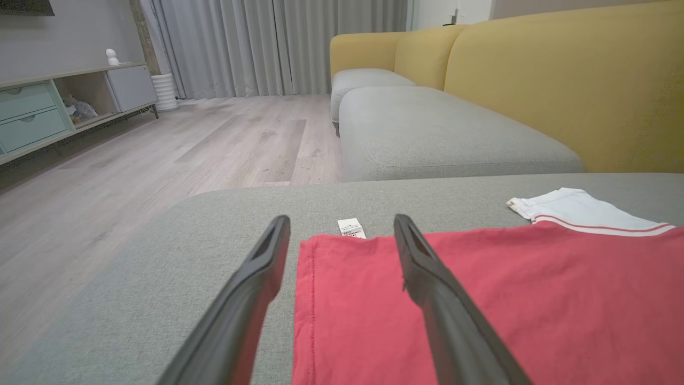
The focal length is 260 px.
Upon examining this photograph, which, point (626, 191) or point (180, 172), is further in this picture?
point (180, 172)

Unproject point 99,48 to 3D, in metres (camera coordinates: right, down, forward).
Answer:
(-2.087, -1.342, 2.123)

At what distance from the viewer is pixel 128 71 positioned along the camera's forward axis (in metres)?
2.059

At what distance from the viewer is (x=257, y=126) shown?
2.119 meters

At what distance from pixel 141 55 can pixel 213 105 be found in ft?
2.605

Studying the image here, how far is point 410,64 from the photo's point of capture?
204.1cm

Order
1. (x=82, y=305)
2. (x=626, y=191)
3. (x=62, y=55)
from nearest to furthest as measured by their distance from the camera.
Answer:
(x=82, y=305) → (x=626, y=191) → (x=62, y=55)

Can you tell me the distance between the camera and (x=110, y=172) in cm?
141.2

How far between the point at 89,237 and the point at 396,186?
3.766ft

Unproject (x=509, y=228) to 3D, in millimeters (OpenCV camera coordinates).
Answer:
(178, 26, 275)

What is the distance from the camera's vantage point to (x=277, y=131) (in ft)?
6.568

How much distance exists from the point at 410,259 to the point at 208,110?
10.257ft

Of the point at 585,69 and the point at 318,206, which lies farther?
the point at 585,69

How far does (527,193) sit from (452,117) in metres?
0.520

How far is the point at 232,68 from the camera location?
10.662 feet

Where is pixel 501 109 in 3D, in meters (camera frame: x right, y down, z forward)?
(0.620, -0.369, 1.000)

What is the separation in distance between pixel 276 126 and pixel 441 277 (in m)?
2.204

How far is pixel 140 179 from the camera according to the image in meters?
1.332

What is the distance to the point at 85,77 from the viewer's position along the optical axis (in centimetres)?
184.4

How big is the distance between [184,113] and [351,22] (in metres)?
2.196

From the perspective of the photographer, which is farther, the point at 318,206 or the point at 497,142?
the point at 497,142

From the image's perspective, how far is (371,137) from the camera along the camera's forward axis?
0.733 meters

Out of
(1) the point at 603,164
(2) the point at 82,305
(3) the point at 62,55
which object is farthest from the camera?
(3) the point at 62,55
